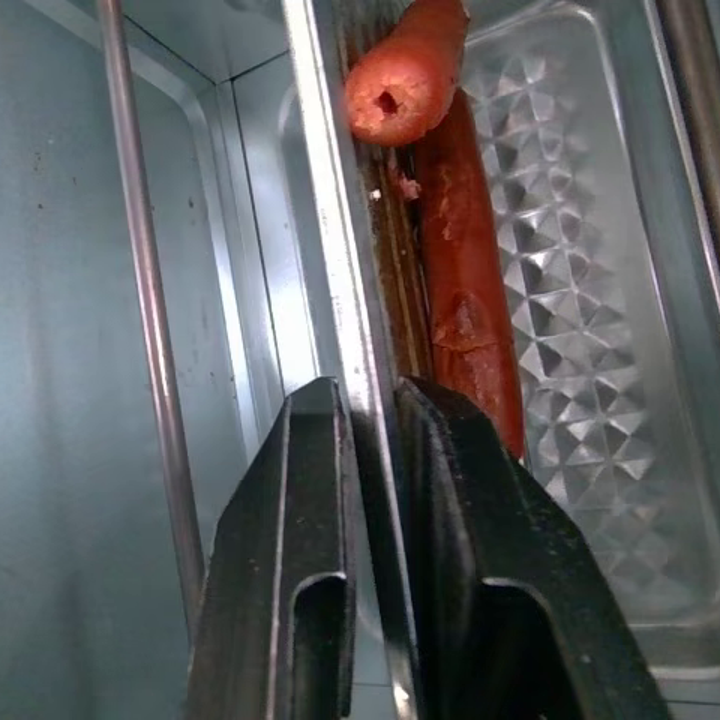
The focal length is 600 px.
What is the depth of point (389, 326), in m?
0.100
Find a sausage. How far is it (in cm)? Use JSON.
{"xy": [398, 90], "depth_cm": 9.9}
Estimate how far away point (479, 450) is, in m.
0.072
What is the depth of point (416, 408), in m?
0.082
